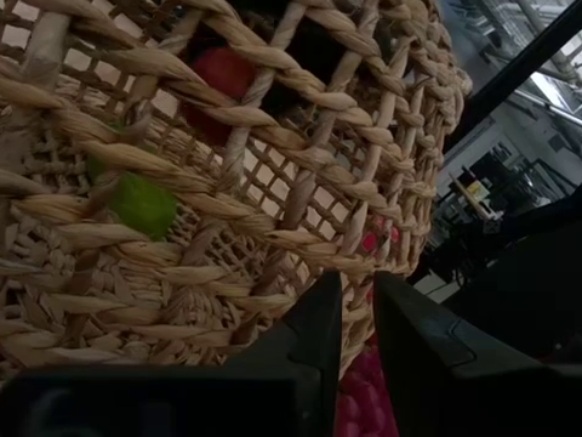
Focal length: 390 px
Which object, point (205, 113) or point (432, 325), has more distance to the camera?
Point (205, 113) is further away.
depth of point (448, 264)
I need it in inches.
It's about 37.9 inches away.
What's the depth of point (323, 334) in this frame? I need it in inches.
Maybe 2.7 inches.
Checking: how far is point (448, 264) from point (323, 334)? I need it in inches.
approx 38.6 inches
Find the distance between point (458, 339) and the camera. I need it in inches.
Roughly 2.5 inches.
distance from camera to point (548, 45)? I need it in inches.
25.6 inches, roughly.
